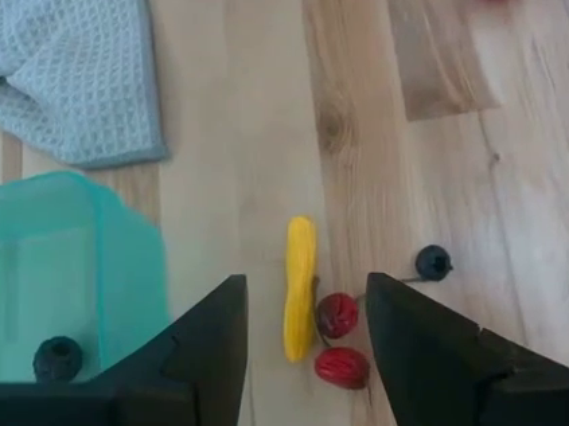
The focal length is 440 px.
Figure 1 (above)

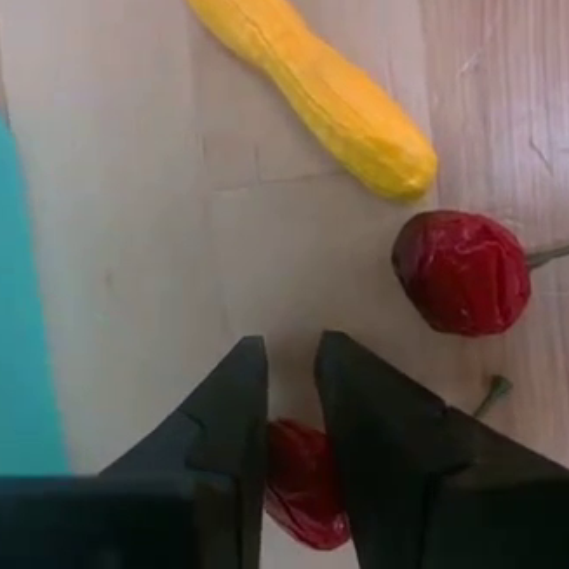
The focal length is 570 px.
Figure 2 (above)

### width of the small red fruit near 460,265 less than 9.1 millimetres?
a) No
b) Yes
a)

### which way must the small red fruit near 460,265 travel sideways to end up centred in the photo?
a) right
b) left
b)

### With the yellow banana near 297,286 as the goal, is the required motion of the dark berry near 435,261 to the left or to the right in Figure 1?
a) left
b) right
a)

